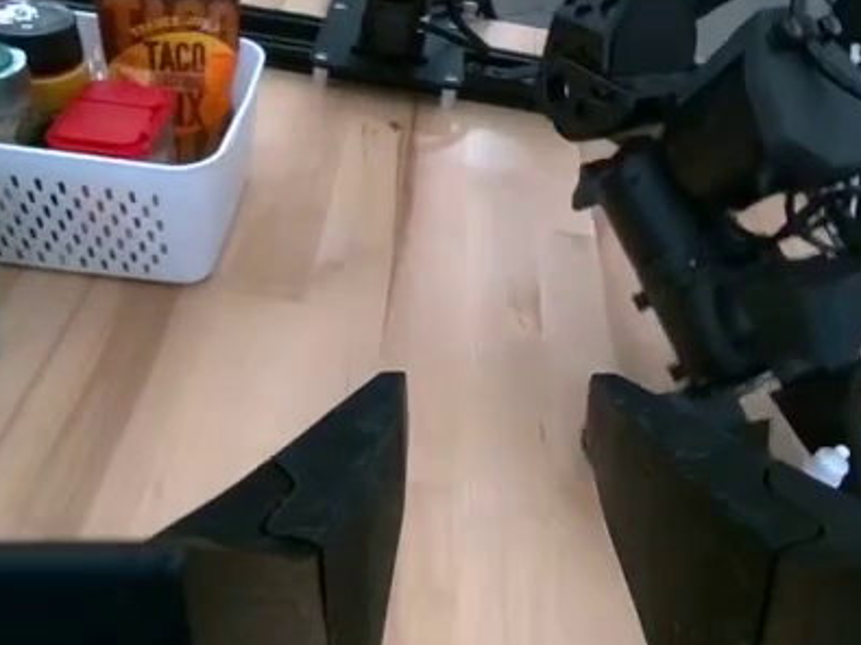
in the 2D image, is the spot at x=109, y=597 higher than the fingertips no
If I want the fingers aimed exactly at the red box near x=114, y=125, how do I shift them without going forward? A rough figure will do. 17 centimetres to the left / 1 centimetre up
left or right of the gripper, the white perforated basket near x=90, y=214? left
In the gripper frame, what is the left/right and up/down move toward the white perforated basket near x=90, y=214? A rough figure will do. 18 centimetres to the left, then 3 centimetres down
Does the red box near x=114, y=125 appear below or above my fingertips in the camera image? above
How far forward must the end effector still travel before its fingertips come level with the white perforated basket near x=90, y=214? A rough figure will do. 25 centimetres
